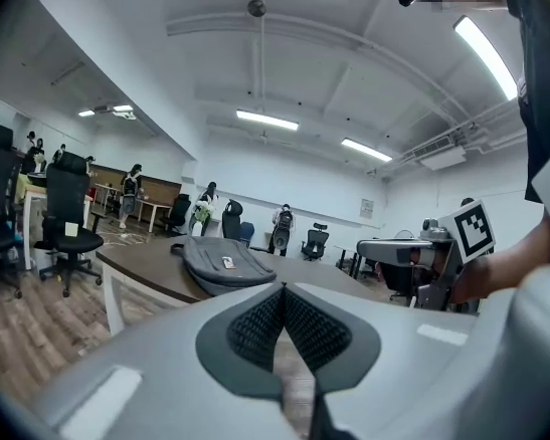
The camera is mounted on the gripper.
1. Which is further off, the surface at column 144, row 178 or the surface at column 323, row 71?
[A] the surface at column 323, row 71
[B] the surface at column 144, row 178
B
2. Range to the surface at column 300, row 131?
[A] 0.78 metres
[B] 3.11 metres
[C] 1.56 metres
B
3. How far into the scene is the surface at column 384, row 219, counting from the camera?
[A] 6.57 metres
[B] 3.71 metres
B
